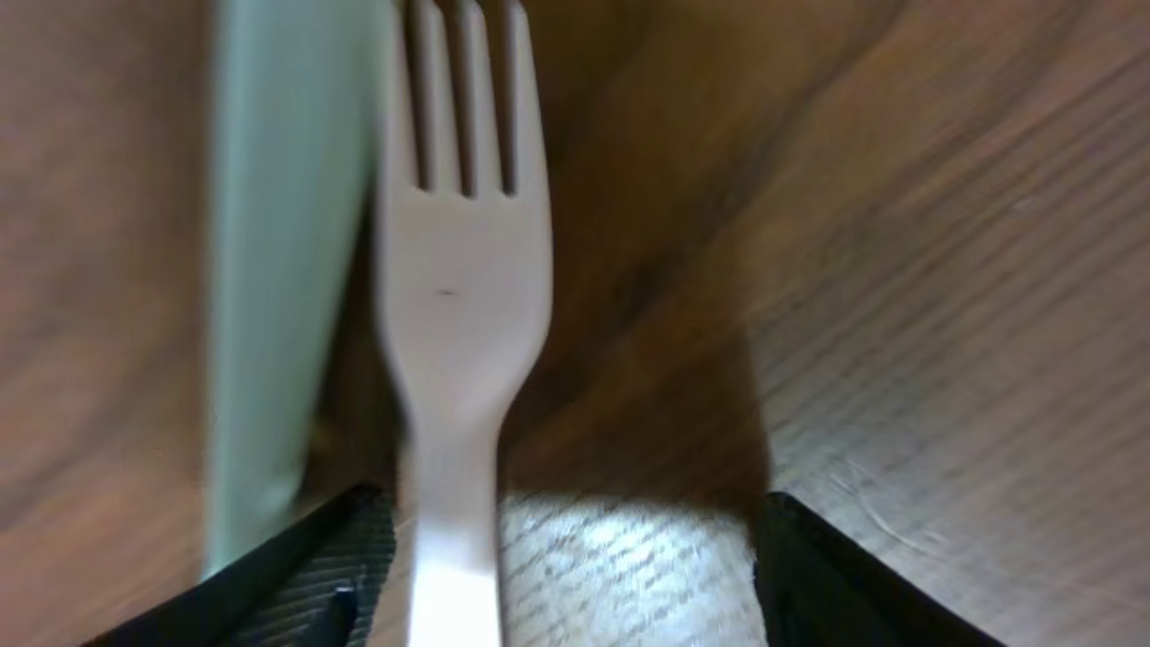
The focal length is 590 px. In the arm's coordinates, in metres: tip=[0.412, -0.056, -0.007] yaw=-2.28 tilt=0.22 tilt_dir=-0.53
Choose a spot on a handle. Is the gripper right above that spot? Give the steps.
Handle: at (457, 567)
Where the gripper would land: (569, 518)
Offset right in the image ≈ -0.020 m
Offset up in the image ≈ -0.009 m
Image right, in the arm's axes = (cos(yaw), sin(yaw)) = (cos(-2.28), sin(-2.28)) = (-0.651, -0.759)
Image up, in the arm's axes = (-sin(yaw), cos(yaw)) = (0.759, -0.651)
Move = offset right × image right + offset up × image up = -0.020 × (-0.651, -0.759) + (-0.009) × (0.759, -0.651) = (0.006, 0.021) m
Goal = tip + move = (0.412, -0.056) + (0.006, 0.021) = (0.418, -0.035) m
Length of the move = √(0.006² + 0.021²) = 0.022 m
Lined up (within 0.02 m)? 0.022 ≥ 0.02, so no
